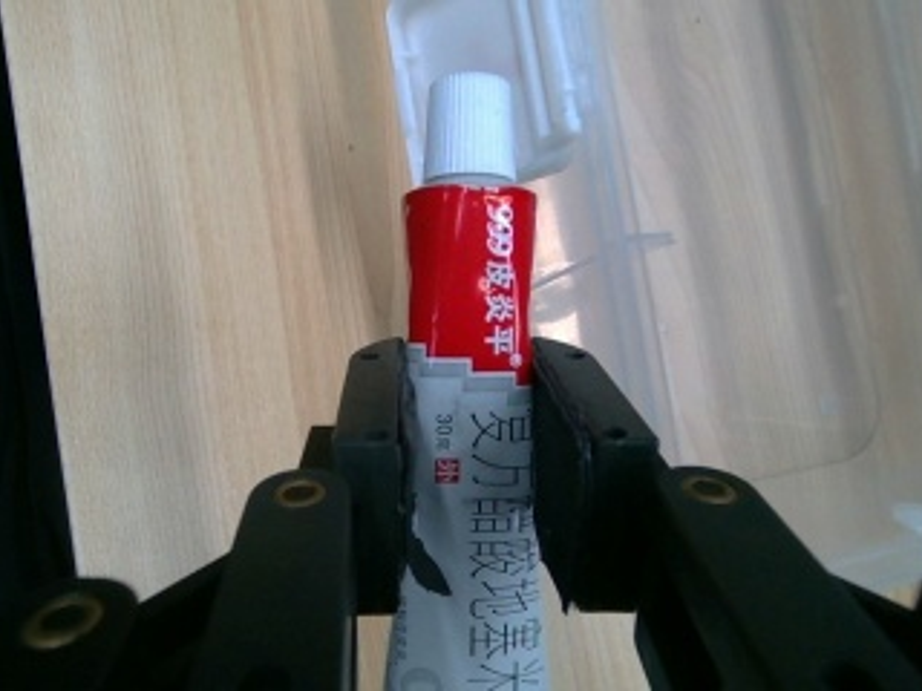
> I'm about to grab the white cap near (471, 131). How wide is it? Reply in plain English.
For the white cap near (471, 131), the width is 0.012 metres.
